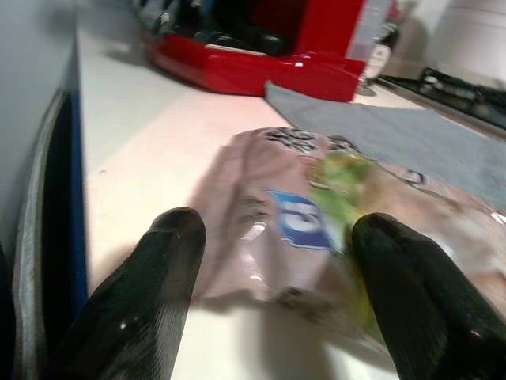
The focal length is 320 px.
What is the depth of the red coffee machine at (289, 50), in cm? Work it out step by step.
True size ≈ 25.3 cm
Edge pixels: (148, 50), (369, 50)
Apparent size = 369 − 148 = 221 px
Distance from the camera = focal length × true size / apparent size = 320 × 25.3 / 221 = 36.6 cm
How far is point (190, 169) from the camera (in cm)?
18.8
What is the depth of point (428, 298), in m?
0.063
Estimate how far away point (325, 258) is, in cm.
9.7
